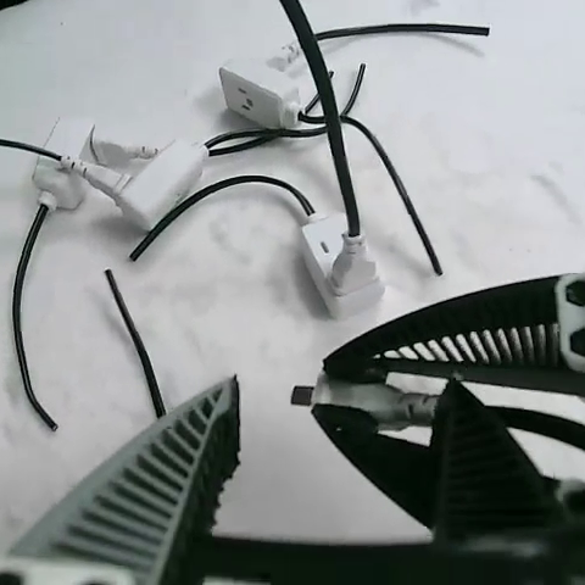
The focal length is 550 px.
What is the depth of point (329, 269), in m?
0.266
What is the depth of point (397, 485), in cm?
12.6
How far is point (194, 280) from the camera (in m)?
0.294
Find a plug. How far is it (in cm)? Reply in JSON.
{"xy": [339, 262], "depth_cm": 25.1}
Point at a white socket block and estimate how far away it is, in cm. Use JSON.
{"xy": [323, 234], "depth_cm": 27.6}
